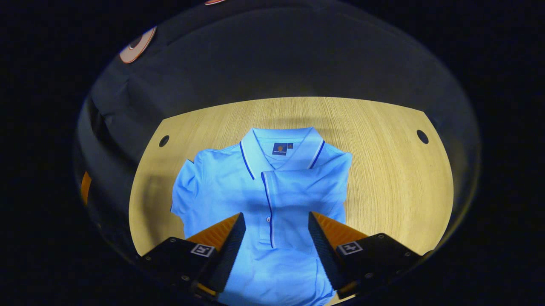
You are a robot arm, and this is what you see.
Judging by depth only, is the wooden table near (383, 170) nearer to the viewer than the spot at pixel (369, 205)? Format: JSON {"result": false}
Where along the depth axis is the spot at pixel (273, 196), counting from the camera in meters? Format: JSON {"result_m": 0.22}
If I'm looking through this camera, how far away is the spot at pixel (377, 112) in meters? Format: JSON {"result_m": 0.29}
